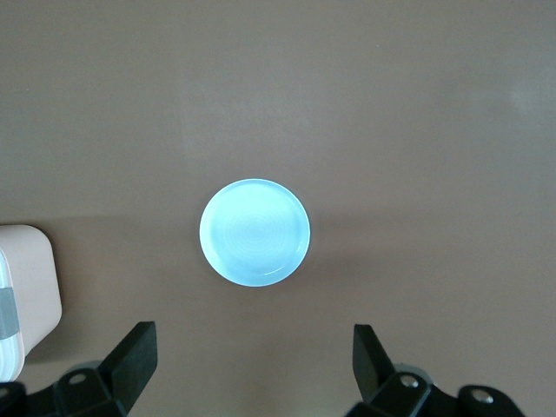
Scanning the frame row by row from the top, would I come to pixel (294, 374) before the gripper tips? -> No.
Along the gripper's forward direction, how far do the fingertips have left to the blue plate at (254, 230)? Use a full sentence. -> The approach-axis offset between the TCP and the blue plate is 416 mm.
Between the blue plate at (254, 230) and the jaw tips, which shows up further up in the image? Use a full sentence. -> In the image, the blue plate at (254, 230) appears further up.
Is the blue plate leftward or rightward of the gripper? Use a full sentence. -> To grasp the blue plate, the jaws have to slide left.
